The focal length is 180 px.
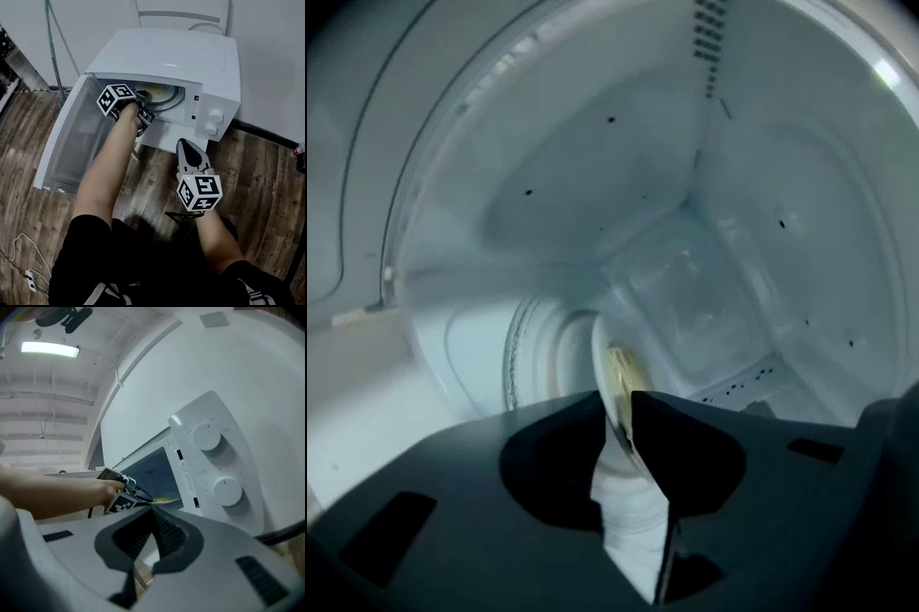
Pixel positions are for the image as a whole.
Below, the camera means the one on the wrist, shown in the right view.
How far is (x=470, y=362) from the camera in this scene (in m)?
0.08

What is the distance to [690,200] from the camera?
209mm

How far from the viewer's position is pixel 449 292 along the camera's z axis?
0.256 feet

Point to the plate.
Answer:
[630,526]

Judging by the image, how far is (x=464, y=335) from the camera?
0.260ft

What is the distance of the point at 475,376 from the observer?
7.6 cm
